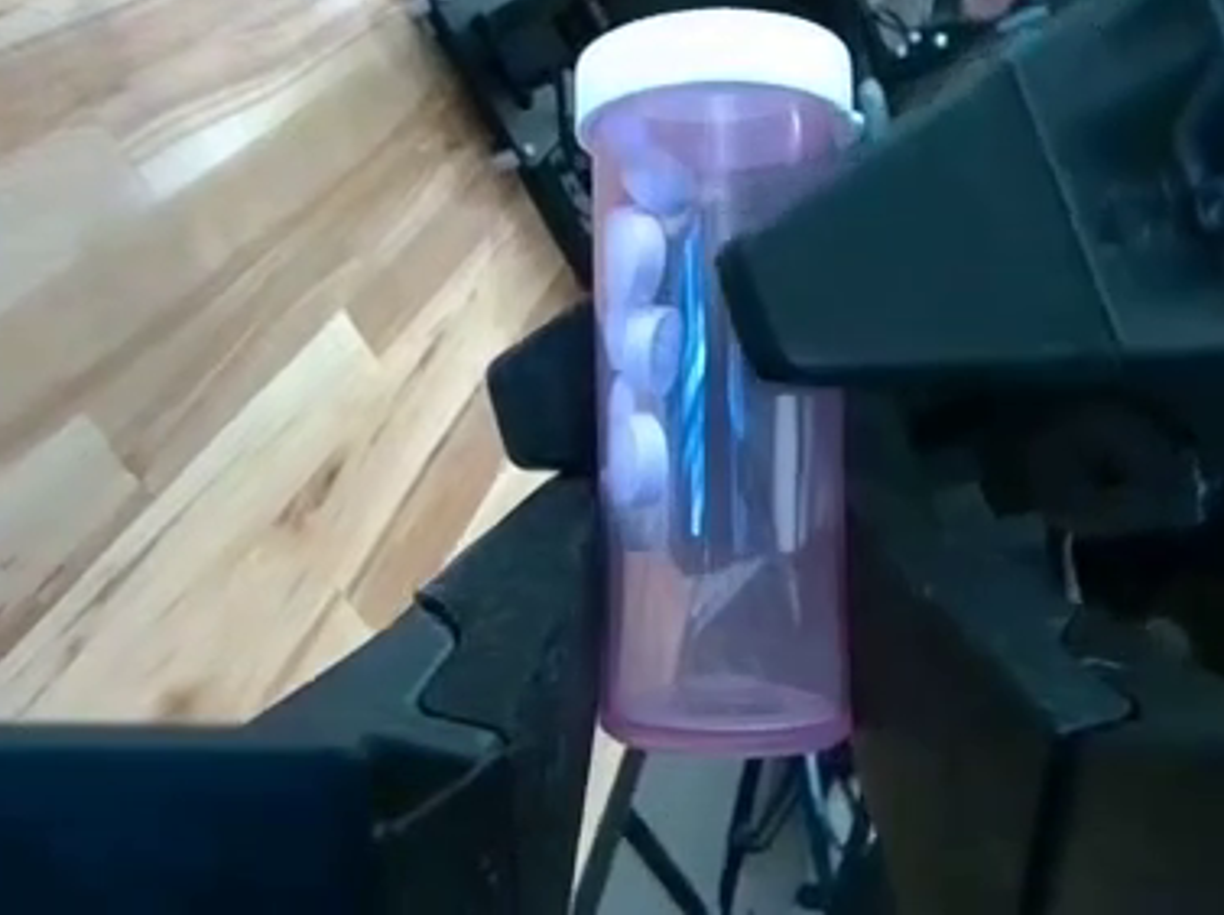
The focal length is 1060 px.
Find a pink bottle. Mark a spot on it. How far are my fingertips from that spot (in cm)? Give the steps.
Where the fingertips would meet: pixel (730, 523), depth ≈ 11.0 cm
Pink bottle: pixel (722, 400), depth ≈ 9.6 cm
Ahead = object depth - fingertip depth = 9.6 - 11.0 = -1.4 cm
Right of the fingertips ≈ -0.2 cm
Down from the fingertips ≈ -1.3 cm
Straight-line distance = sqrt(ahead^2 + right^2 + down^2) = sqrt((-1.4)^2 + (-0.2)^2 + (-1.3)^2) = 1.9 cm
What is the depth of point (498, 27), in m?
0.642
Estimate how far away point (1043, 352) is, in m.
0.109
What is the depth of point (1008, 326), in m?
0.107
